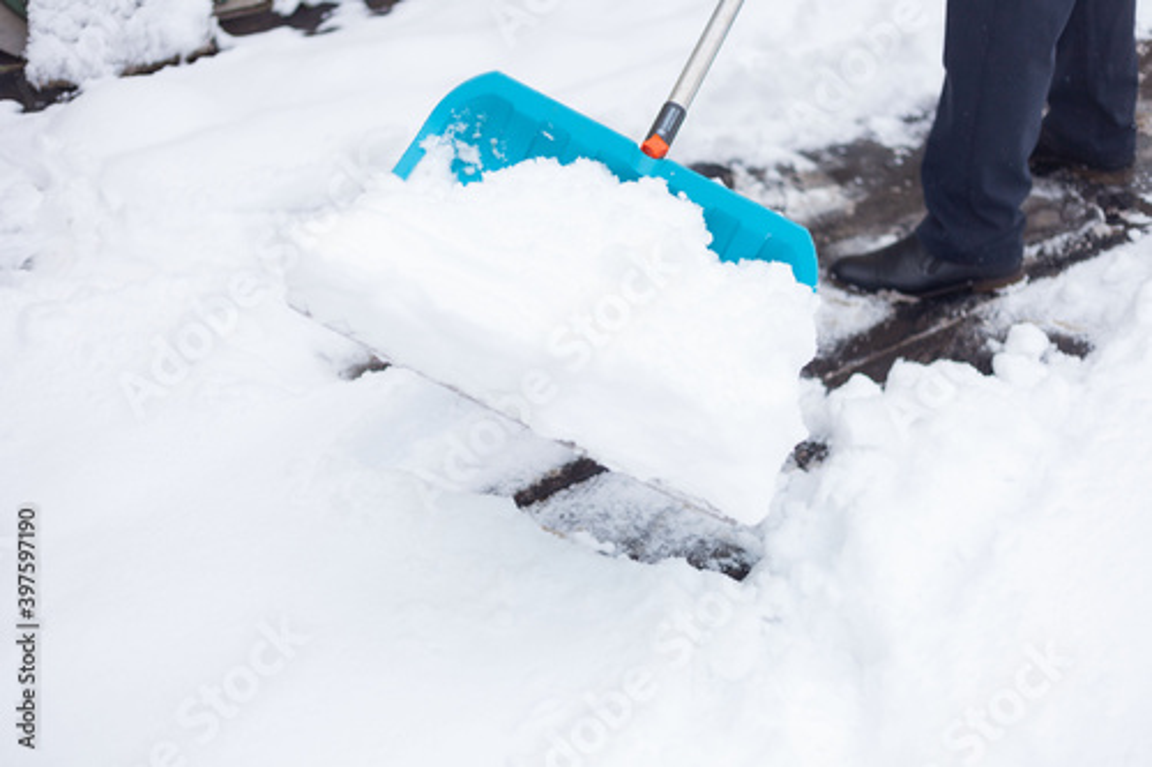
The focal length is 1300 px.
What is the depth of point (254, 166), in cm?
199.4
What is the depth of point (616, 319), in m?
1.38
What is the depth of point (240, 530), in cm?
155.6
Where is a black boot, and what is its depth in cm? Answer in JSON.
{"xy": [920, 272], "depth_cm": 187.5}
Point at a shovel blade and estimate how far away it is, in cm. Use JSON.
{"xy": [574, 137], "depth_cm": 152.6}
